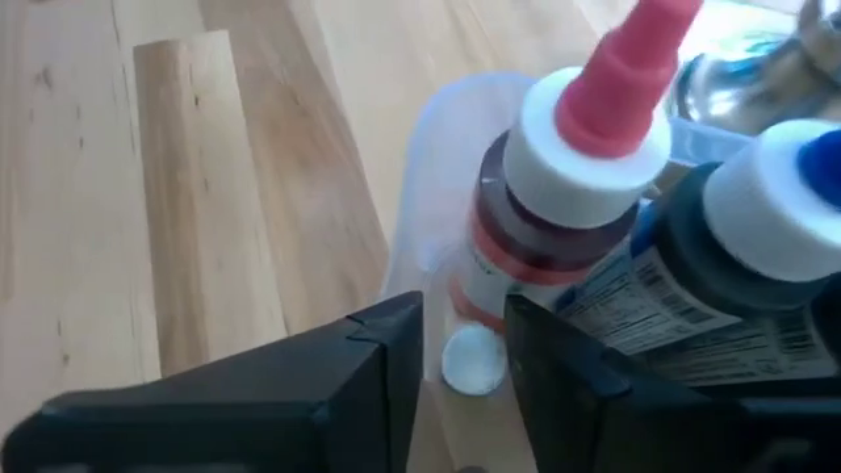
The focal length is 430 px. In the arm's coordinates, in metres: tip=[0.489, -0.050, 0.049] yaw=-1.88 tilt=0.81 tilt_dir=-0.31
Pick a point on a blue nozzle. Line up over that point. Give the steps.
Blue nozzle: pixel (819, 159)
Spot straight below the gripper: (469, 310)
Offset right in the image ≈ 0.051 m
Offset up in the image ≈ 0.010 m
Image right, in the arm's axes = (cos(yaw), sin(yaw)) = (cos(-1.88), sin(-1.88)) = (-0.304, -0.953)
Image up, in the arm's axes = (-sin(yaw), cos(yaw)) = (0.953, -0.304)
Move = offset right × image right + offset up × image up = 0.051 × (-0.304, -0.953) + 0.010 × (0.953, -0.304) = (-0.006, -0.052) m
New position = tip + move = (0.489, -0.050) + (-0.006, -0.052) = (0.483, -0.102) m
Distance to move = √((-0.006)² + (-0.052)²) = 0.052 m
Lined up already (within 0.02 m)? 0.052 ≥ 0.02, so no
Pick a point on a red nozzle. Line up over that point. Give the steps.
Red nozzle: pixel (609, 100)
Spot straight below the gripper: (469, 310)
Offset right in the image ≈ 0.015 m
Offset up in the image ≈ 0.013 m
Image right, in the arm's axes = (cos(yaw), sin(yaw)) = (cos(-1.88), sin(-1.88)) = (-0.304, -0.953)
Image up, in the arm's axes = (-sin(yaw), cos(yaw)) = (0.953, -0.304)
Move = offset right × image right + offset up × image up = 0.015 × (-0.304, -0.953) + 0.013 × (0.953, -0.304) = (0.008, -0.018) m
New position = tip + move = (0.489, -0.050) + (0.008, -0.018) = (0.497, -0.068) m
Distance to move = √(0.008² + (-0.018)²) = 0.01970 m
Lined up already (within 0.02 m)? 0.01970 < 0.02, so yes
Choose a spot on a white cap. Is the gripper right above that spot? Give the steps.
White cap: pixel (775, 225)
Spot straight below the gripper: (469, 310)
Offset right in the image ≈ 0.047 m
Offset up in the image ≈ 0.002 m
Image right, in the arm's axes = (cos(yaw), sin(yaw)) = (cos(-1.88), sin(-1.88)) = (-0.304, -0.953)
Image up, in the arm's axes = (-sin(yaw), cos(yaw)) = (0.953, -0.304)
Move = offset right × image right + offset up × image up = 0.047 × (-0.304, -0.953) + 0.002 × (0.953, -0.304) = (-0.012, -0.045) m
New position = tip + move = (0.489, -0.050) + (-0.012, -0.045) = (0.477, -0.095) m
Distance to move = √((-0.012)² + (-0.045)²) = 0.047 m
Lined up (within 0.02 m)? 0.047 ≥ 0.02, so no
